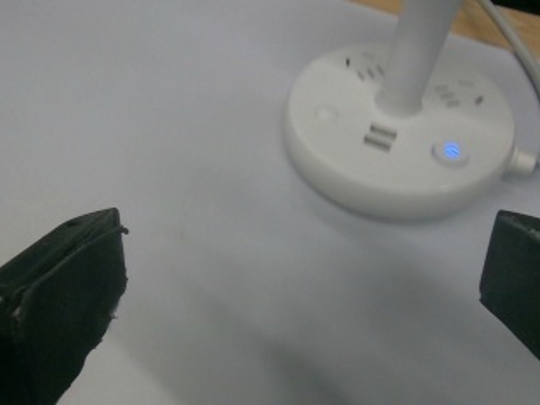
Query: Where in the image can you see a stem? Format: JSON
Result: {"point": [417, 51]}
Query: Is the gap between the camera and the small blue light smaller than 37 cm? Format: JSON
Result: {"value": true}
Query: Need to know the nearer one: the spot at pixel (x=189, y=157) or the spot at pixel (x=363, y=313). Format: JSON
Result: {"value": "spot at pixel (x=363, y=313)"}
